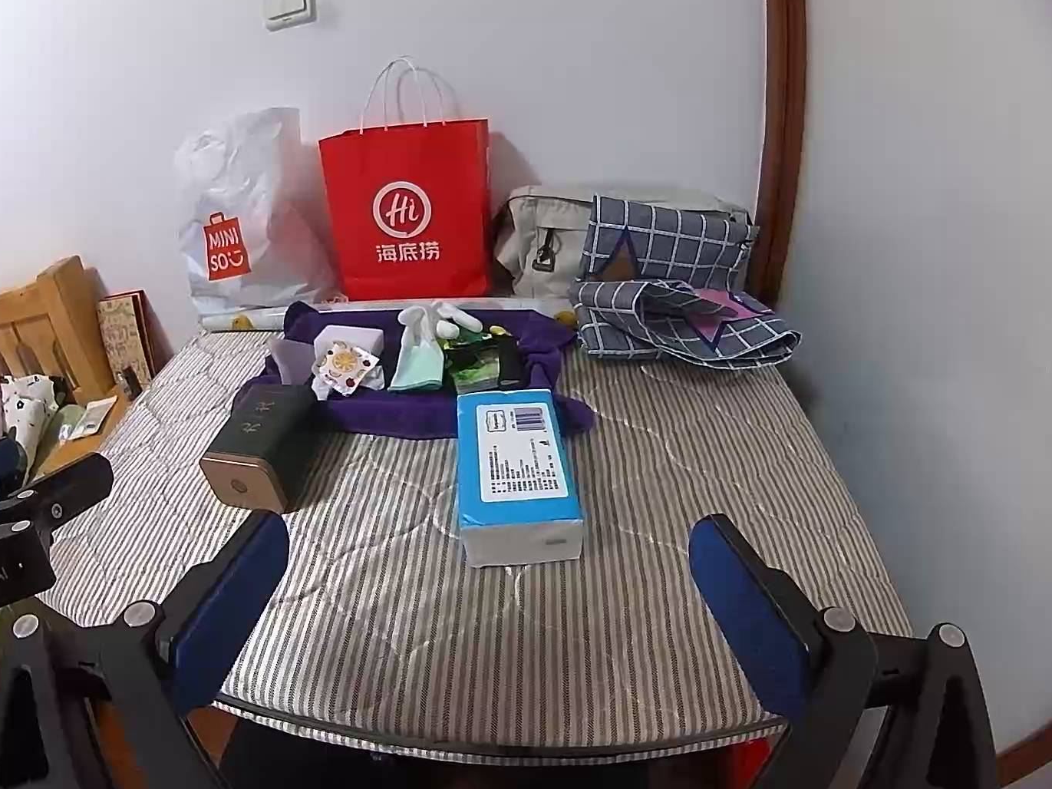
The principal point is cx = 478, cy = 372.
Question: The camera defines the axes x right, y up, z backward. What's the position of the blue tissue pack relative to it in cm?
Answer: 2.1, -9.5, -32.4

